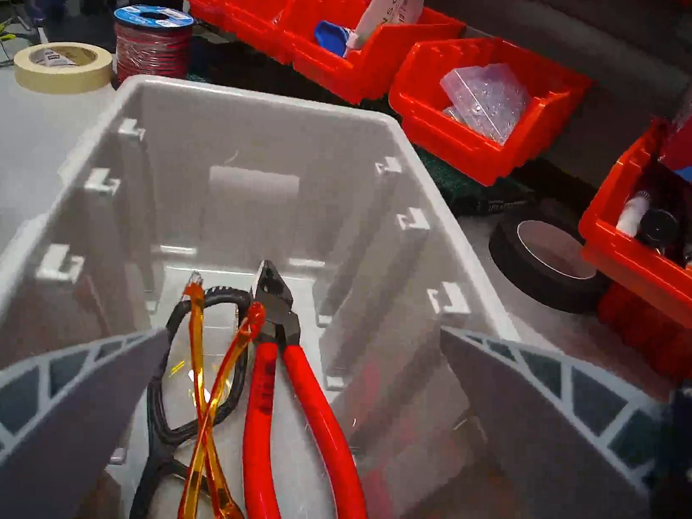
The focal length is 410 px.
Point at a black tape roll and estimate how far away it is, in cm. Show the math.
Position in the image: (534, 246)
Edges: (497, 223), (602, 294)
Span in pixels = sqrt((602 - 497)^2 + (294 - 223)^2) = 127 px
Actual span: about 10.7 cm
Depth = focal length * actual span / span in pixels = 410 * 10.7 / 127 = 34.5 cm
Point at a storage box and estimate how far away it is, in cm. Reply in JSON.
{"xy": [212, 179], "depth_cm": 21.2}
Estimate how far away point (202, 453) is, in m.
0.165
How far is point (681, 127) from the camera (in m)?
0.180
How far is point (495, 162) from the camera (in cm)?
26.3
